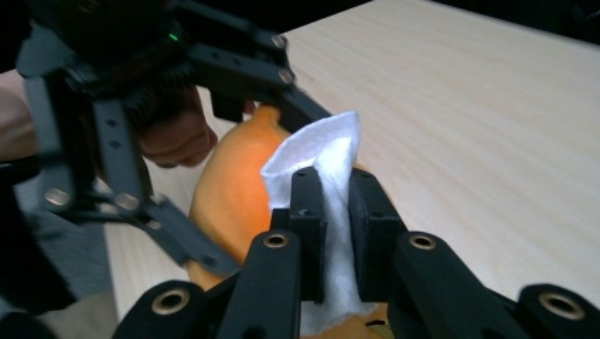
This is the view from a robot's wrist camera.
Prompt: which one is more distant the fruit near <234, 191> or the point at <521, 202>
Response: the point at <521, 202>

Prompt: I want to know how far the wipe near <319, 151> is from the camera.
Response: 122 mm

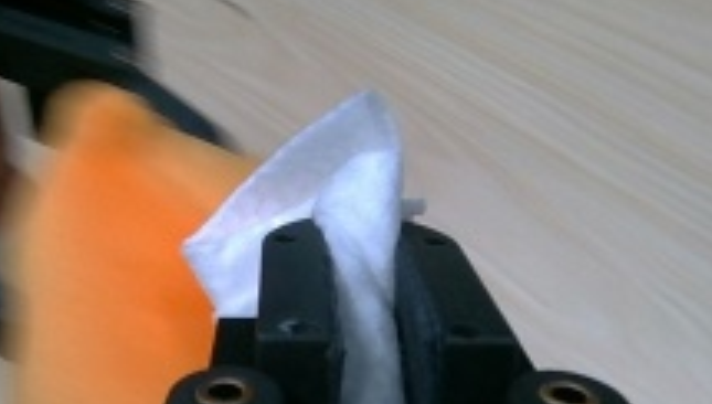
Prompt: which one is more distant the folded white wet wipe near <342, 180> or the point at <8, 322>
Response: the point at <8, 322>

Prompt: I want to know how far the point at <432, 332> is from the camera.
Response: 79 mm

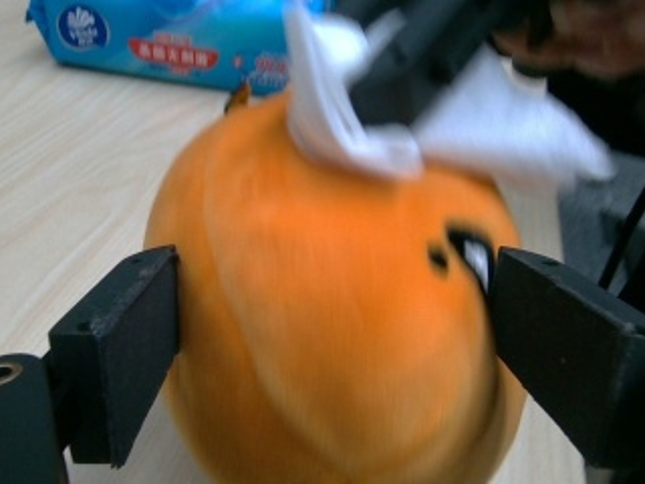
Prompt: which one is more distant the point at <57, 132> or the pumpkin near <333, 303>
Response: the point at <57, 132>

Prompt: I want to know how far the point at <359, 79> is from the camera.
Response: 90 mm

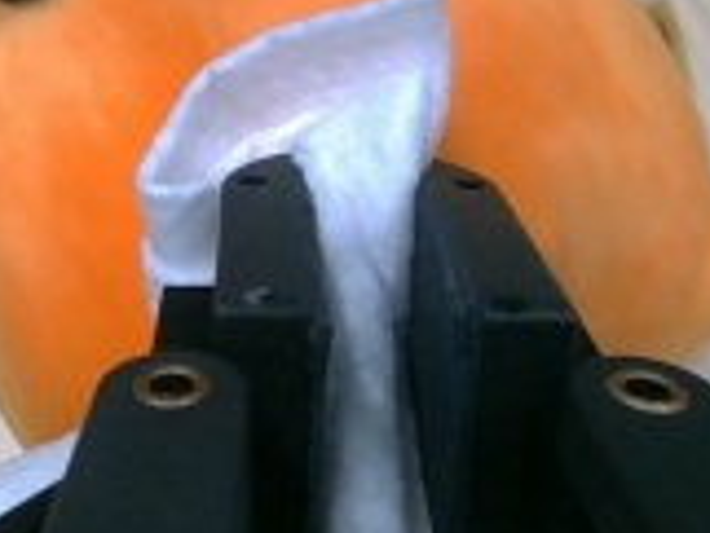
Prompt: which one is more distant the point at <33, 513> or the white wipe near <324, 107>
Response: the white wipe near <324, 107>

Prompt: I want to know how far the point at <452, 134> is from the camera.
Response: 108 mm

